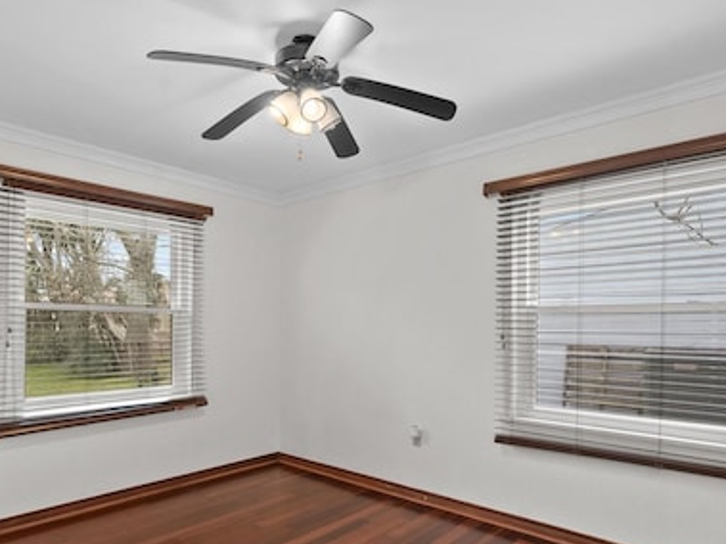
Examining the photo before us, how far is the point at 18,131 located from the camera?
3186 mm

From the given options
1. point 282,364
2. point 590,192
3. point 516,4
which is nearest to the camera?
point 516,4

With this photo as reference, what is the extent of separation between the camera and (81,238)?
137 inches

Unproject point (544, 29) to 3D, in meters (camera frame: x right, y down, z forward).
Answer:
(0.72, -0.94, 2.24)

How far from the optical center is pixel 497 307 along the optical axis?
3.28 metres

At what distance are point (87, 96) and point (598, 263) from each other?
280 centimetres

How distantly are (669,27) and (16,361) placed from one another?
365 centimetres

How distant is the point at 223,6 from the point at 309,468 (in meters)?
3.30

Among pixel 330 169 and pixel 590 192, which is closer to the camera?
pixel 590 192

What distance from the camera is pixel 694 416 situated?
2.57 m

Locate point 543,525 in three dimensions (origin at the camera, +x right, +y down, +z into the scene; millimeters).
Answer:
(1018, 1440, 2938)

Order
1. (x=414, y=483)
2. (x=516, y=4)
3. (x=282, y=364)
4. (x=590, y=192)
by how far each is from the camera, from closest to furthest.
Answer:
(x=516, y=4) < (x=590, y=192) < (x=414, y=483) < (x=282, y=364)

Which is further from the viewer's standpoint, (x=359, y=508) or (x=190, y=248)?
(x=190, y=248)

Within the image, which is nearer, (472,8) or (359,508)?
(472,8)

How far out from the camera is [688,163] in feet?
8.81

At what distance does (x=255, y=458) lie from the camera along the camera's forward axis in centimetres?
429

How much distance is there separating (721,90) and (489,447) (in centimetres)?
219

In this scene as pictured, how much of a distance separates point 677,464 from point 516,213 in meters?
1.58

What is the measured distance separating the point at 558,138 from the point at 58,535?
3.60 metres

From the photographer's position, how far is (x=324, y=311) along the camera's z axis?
4.28 m

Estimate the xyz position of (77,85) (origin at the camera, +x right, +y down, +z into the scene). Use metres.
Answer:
(-1.37, -0.89, 2.67)

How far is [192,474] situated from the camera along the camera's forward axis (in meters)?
3.84

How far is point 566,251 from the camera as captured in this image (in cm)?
307
